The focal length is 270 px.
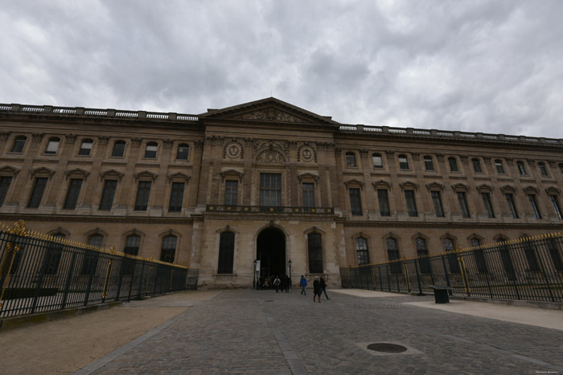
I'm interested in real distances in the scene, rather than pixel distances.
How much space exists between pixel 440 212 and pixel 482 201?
237 inches

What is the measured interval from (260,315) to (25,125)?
3624 cm

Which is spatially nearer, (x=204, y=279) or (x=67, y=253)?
(x=67, y=253)

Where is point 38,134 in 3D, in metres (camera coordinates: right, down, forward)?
(-26.75, -5.84, 29.95)

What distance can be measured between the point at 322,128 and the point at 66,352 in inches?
1203

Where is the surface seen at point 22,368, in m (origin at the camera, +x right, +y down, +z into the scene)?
(-3.89, 2.72, 4.10)

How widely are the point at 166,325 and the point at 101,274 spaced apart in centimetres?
587

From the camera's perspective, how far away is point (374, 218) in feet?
102

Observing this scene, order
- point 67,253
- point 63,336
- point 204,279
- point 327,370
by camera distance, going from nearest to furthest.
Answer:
point 327,370
point 63,336
point 67,253
point 204,279

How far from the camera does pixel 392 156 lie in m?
34.6

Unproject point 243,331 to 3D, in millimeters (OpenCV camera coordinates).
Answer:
(-984, 3707, 7016)

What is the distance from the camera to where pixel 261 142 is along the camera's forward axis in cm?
3131

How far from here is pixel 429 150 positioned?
35375mm

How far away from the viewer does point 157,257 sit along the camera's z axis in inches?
1059

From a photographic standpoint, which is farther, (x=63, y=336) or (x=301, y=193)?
(x=301, y=193)

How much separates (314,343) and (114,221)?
28.0 metres

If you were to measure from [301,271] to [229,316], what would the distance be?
52.7 feet

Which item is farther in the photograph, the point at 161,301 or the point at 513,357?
the point at 161,301

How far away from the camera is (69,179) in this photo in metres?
28.8

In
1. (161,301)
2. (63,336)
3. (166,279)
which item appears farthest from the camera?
(166,279)

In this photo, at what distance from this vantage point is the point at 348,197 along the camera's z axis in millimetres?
31766

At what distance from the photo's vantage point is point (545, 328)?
21.4 ft

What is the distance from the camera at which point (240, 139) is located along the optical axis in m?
31.0
